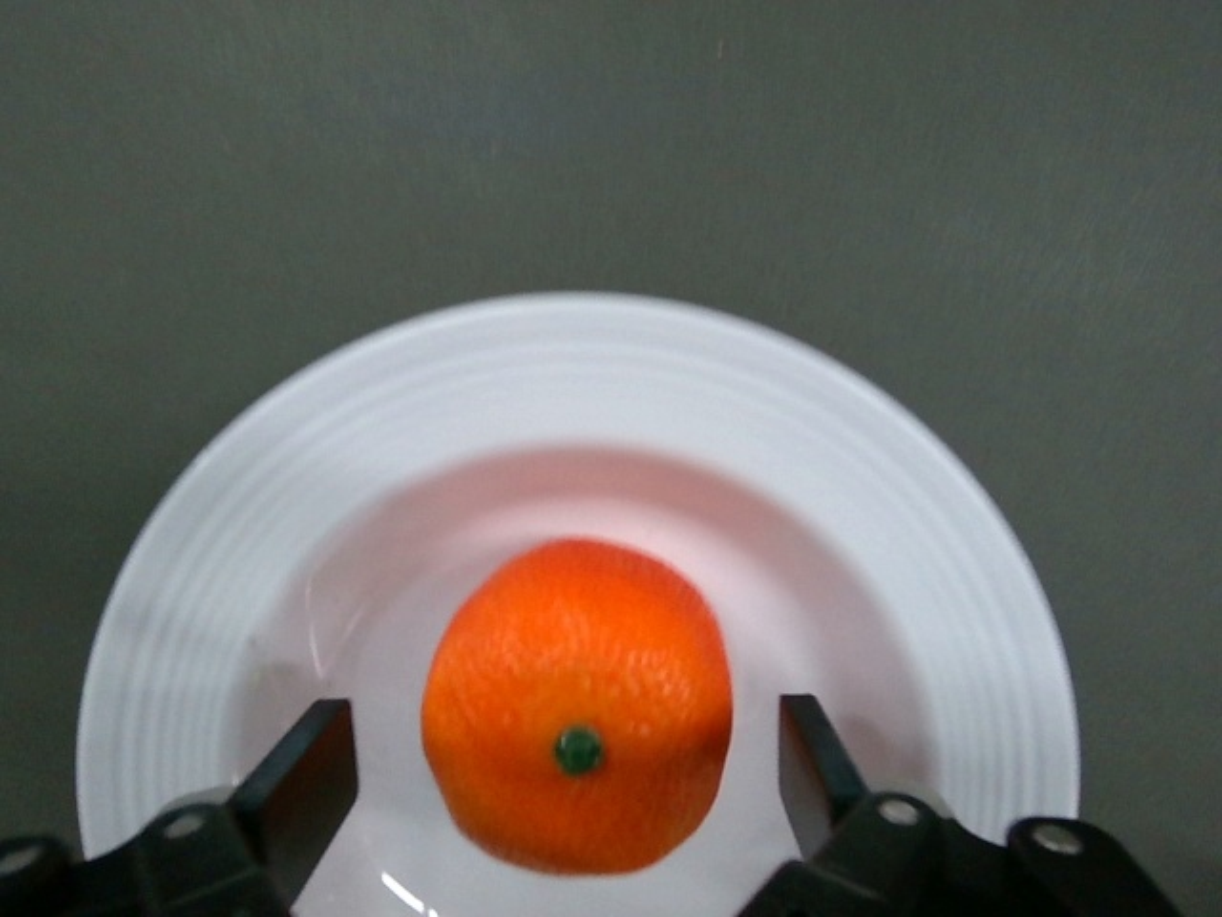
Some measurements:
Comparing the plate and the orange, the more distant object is the plate.
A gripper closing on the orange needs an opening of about 6 centimetres.
